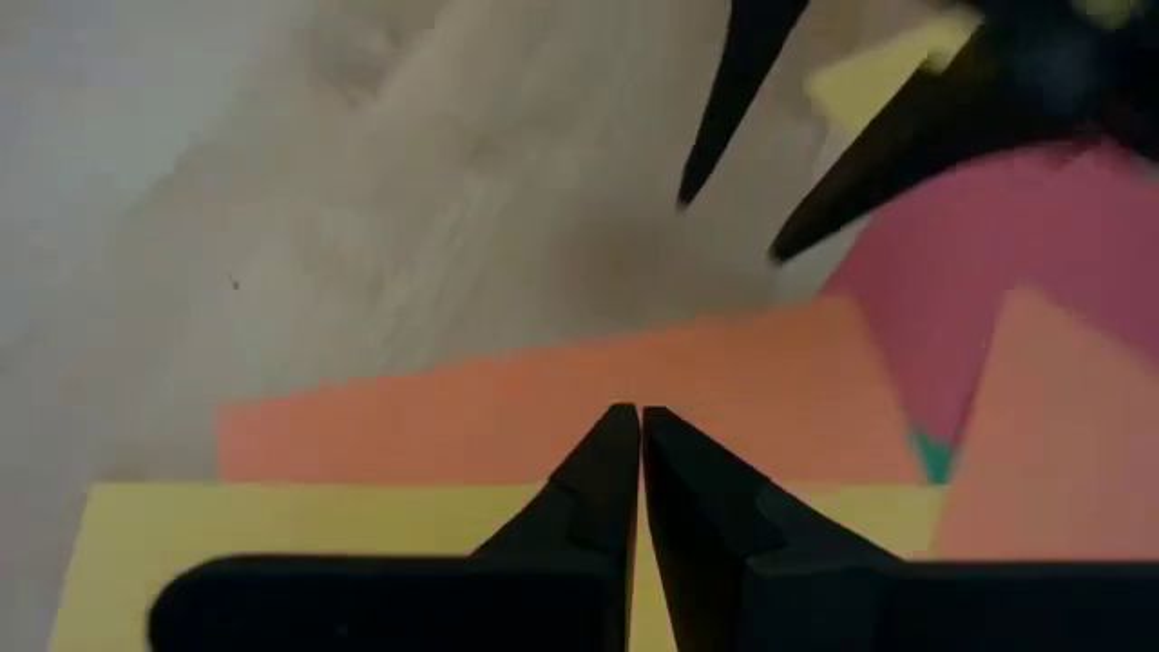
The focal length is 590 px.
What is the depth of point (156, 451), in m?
0.17
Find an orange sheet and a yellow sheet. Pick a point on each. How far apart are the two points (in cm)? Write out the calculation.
Orange sheet: pixel (774, 379), depth ≈ 21.9 cm
Yellow sheet: pixel (158, 527), depth ≈ 16.8 cm
Offset across the image ≈ 19.8 cm
Depth offset = 21.9 − 16.8 = 5.1 cm
Distance = √(offset across the image² + depth offset²) = √(19.8² + 5.1²) = 20.4 cm
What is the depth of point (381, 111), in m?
0.23
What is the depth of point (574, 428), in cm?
20.0
